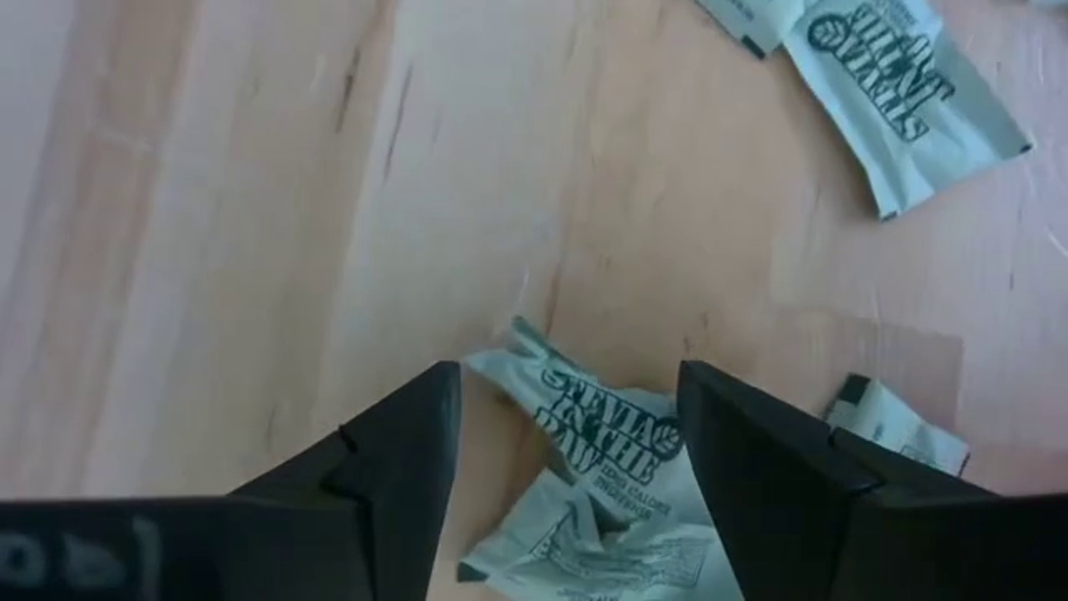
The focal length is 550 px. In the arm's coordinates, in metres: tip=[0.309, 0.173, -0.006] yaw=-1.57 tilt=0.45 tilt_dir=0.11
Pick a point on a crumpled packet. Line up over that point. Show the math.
Crumpled packet: pixel (609, 438)
Going straight down, the gripper lands at: (583, 390)
Gap right in the image ≈ 0.004 m
Gap up in the image ≈ -0.009 m
Image right, in the arm's axes = (cos(yaw), sin(yaw)) = (cos(-1.57), sin(-1.57)) = (0.001, -1.000)
Image up, in the arm's axes = (-sin(yaw), cos(yaw)) = (1.000, 0.001)
Move = gap right × image right + gap up × image up = 0.004 × (0.001, -1.000) + (-0.009) × (1.000, 0.001) = (-0.009, -0.004) m
Target = tip + move = (0.309, 0.173) + (-0.009, -0.004) = (0.300, 0.169) m
Length of the move = √((-0.009)² + (-0.004)²) = 0.010 m
Lined up already (within 0.02 m)? 0.010 < 0.02, so yes
